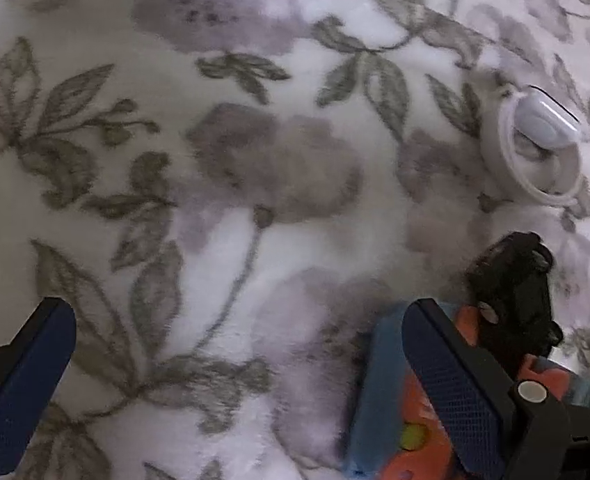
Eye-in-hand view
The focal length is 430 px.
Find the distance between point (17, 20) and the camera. Roughly 139 mm.
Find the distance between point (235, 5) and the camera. Roughly 165 mm.
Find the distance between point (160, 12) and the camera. Roughly 156 mm.
